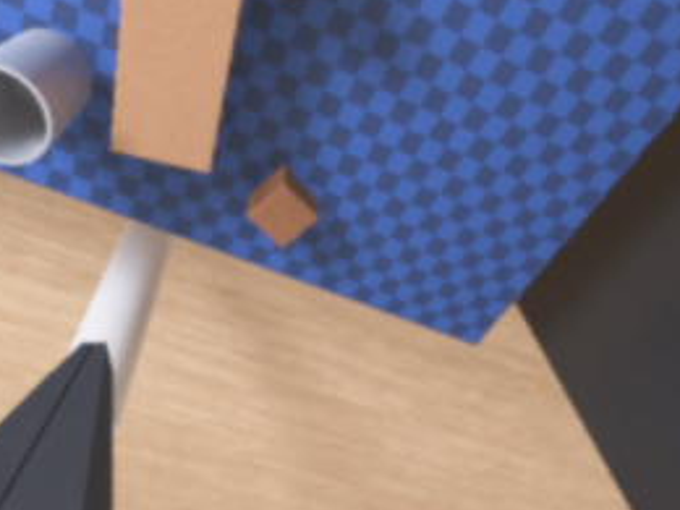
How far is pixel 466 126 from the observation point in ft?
1.642

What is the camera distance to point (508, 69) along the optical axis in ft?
1.575

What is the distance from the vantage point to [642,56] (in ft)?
1.596

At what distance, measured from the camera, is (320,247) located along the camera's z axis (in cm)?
54.6

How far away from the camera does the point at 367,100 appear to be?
0.480 meters

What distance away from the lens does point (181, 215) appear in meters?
0.514

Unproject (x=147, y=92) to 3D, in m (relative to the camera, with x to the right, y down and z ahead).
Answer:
(-0.138, -0.112, 0.398)

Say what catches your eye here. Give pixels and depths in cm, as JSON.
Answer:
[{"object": "box", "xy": [179, 17], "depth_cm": 37.7}, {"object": "mug", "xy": [3, 100], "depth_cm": 41.8}, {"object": "cube", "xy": [283, 207], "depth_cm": 47.4}]

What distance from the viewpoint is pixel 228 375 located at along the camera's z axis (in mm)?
1506

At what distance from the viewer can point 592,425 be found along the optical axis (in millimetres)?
610
